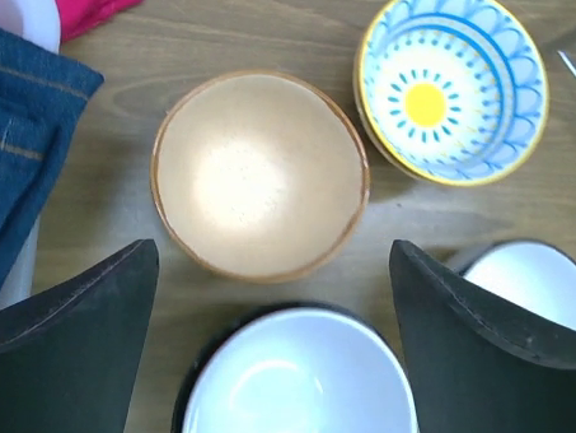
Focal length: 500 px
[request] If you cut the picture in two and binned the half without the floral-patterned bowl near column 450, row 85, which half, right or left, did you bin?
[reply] Left.
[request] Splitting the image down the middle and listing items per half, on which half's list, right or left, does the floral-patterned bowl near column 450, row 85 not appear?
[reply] Left.
